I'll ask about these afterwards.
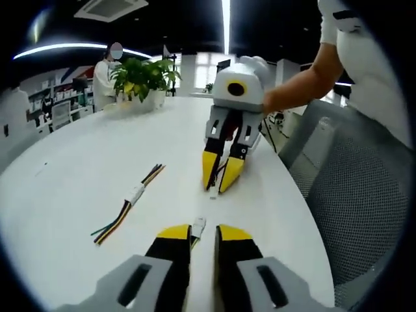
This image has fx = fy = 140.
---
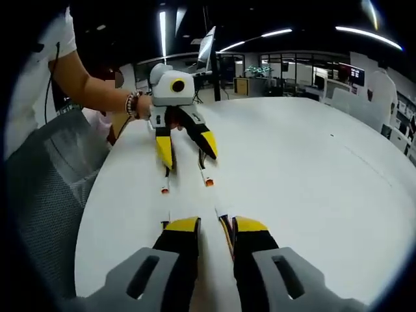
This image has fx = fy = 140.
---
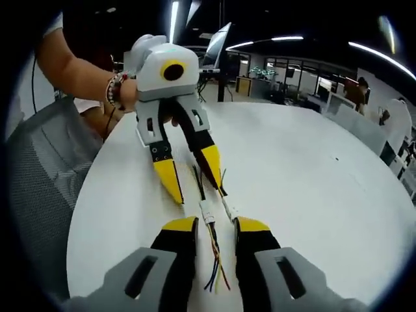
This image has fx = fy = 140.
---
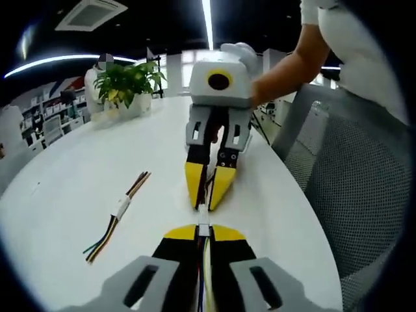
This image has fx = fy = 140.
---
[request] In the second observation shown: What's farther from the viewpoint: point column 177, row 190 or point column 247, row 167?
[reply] Point column 247, row 167
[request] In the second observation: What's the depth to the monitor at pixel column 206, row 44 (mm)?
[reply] ~529 millimetres
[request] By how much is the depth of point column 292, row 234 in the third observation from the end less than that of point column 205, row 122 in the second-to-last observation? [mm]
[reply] 57 millimetres
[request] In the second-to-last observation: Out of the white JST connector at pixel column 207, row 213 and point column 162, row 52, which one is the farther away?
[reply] The white JST connector at pixel column 207, row 213
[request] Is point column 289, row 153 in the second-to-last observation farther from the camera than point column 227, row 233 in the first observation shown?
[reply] Yes
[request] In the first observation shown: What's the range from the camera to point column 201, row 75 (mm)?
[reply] ~4362 millimetres
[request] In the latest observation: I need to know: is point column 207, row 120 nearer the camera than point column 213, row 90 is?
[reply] No
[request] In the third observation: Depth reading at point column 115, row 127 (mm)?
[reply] ~367 millimetres
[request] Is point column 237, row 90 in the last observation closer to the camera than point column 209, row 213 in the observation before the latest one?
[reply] Yes
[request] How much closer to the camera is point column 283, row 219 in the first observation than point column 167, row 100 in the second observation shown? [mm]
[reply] 79 millimetres
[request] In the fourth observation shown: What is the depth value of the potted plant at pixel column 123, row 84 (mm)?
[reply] ~486 millimetres
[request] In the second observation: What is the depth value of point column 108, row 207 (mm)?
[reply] ~153 millimetres
